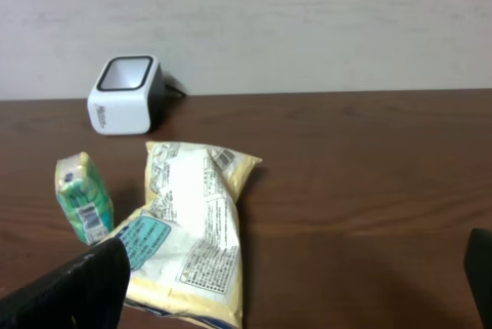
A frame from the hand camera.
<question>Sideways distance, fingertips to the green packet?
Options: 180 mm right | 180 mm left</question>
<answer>180 mm left</answer>
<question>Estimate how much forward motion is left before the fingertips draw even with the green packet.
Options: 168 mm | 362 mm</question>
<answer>168 mm</answer>
